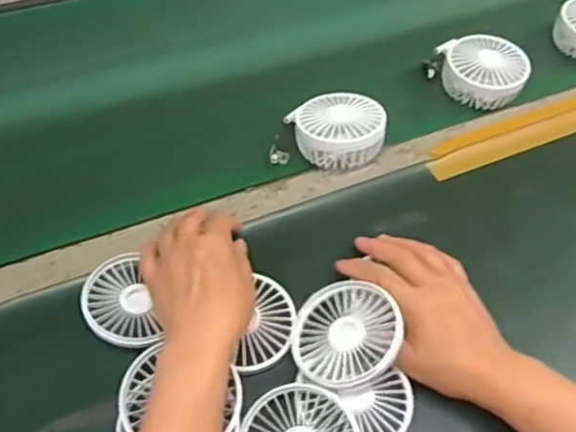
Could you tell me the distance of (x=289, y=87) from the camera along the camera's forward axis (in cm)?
92.2

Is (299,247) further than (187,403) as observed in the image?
Yes

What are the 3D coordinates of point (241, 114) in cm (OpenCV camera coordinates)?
(-6.9, -15.2, 90.7)

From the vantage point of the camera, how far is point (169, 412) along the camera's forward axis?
389 millimetres

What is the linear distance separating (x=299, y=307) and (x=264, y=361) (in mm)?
58

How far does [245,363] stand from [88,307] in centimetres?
13.6

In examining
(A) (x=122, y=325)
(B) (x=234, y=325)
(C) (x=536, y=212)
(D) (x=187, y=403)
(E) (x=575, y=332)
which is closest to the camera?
(D) (x=187, y=403)

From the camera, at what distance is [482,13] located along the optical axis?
36.06 inches

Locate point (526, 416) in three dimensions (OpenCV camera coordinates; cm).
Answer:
(16.6, 13.9, 43.1)

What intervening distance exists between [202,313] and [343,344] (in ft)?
0.375

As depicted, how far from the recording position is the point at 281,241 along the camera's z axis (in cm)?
54.2

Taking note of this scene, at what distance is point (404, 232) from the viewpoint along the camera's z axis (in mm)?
565

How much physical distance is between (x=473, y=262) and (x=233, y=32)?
1.654 feet

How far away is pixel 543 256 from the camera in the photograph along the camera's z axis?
0.565 meters

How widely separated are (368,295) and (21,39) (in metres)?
0.557

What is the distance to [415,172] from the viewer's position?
614 millimetres

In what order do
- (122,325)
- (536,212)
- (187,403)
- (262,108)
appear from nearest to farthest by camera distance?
1. (187,403)
2. (122,325)
3. (536,212)
4. (262,108)

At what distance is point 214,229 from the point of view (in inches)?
19.28

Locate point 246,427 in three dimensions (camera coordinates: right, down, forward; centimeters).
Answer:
(-3.1, 15.7, 44.9)

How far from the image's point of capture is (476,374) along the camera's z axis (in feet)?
1.470

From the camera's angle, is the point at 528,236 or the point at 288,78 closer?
the point at 528,236

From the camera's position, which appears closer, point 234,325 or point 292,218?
point 234,325

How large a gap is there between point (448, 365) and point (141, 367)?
23.1cm
